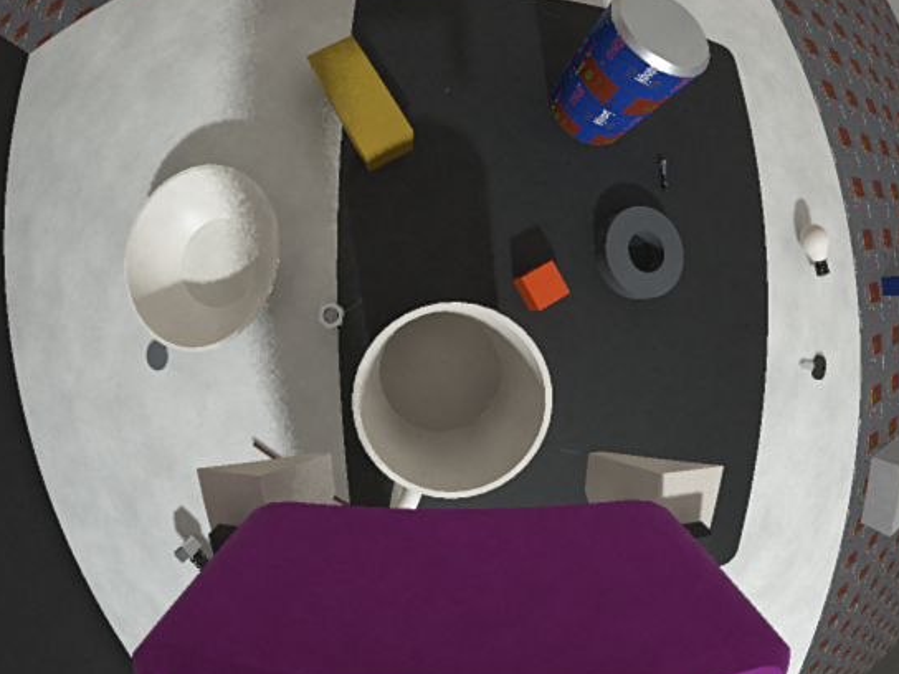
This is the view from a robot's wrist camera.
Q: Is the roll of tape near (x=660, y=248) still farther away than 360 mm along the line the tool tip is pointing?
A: No.
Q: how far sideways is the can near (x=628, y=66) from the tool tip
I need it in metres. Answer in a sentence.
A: The off-center distance of the can near (x=628, y=66) from the gripper centerline is 0.093 m to the right.
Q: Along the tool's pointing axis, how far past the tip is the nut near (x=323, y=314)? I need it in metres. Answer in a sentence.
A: Ignoring sideways offset, the nut near (x=323, y=314) is ahead of the fingertips along the tool axis by 0.155 m.
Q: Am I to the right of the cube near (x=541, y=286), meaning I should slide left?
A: No.
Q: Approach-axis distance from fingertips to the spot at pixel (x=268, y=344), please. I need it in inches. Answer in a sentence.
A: Ignoring sideways offset, the spot at pixel (x=268, y=344) is ahead of the fingertips along the tool axis by 6.3 in.
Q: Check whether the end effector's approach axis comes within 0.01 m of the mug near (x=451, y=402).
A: No.
